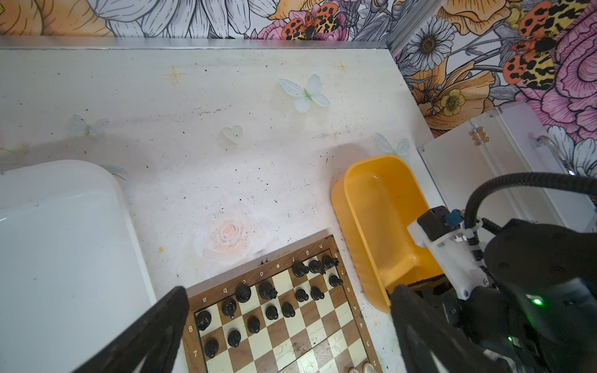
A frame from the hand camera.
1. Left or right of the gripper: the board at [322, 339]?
Right
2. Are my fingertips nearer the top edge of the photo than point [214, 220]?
No
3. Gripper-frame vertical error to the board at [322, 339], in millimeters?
Down 234 millimeters
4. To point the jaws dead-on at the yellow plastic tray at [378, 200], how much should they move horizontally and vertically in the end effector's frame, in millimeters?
Right 180 millimeters, down 136 millimeters
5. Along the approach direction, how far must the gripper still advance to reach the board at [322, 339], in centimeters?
Roughly 10.8 centimeters
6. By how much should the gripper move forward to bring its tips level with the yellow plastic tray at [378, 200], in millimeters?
Roughly 298 millimeters
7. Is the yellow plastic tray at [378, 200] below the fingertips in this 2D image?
No
